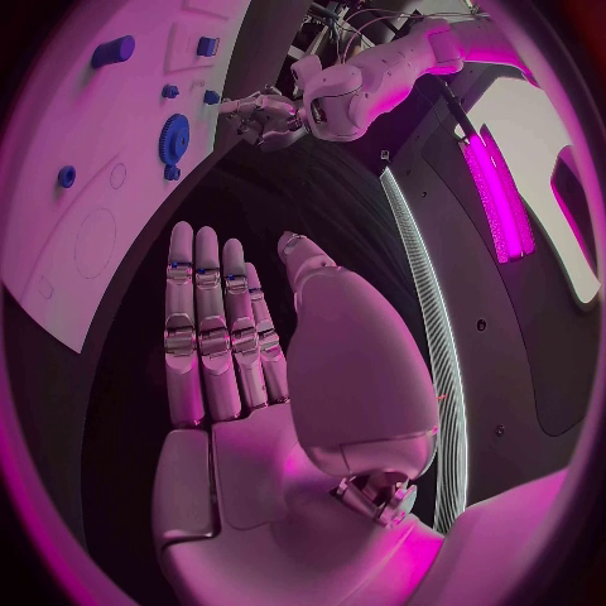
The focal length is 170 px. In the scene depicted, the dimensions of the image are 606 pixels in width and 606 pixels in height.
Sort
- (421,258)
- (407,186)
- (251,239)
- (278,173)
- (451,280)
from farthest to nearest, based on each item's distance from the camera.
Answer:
(407,186)
(421,258)
(451,280)
(278,173)
(251,239)

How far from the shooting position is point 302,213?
804 mm

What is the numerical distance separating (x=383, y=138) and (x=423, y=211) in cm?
147.1

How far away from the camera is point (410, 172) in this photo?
1.804 metres

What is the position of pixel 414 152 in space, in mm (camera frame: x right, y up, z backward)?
(1724, 1788, -1793)

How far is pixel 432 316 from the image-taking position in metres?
1.172

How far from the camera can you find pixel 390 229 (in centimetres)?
157.4

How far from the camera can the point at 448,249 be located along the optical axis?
1.155 metres

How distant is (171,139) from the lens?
5.84 inches

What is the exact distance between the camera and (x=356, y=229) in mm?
1082

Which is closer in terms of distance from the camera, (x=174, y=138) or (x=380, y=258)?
(x=174, y=138)

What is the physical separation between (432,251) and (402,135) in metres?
1.983

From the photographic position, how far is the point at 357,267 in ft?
2.937

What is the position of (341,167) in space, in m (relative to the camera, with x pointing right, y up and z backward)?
(0.461, 1.159, -1.569)

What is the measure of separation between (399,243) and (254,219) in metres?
1.595

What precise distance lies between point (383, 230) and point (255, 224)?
1.273m

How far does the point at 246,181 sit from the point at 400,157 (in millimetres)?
2769

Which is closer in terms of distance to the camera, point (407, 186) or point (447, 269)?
point (447, 269)

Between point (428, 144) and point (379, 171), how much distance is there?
3.303 feet

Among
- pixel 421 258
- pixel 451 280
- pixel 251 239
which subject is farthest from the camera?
pixel 421 258

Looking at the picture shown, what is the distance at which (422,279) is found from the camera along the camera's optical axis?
135.3 cm

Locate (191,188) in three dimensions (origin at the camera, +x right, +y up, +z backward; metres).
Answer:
(-0.233, 0.199, -0.297)

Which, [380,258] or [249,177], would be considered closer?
[249,177]
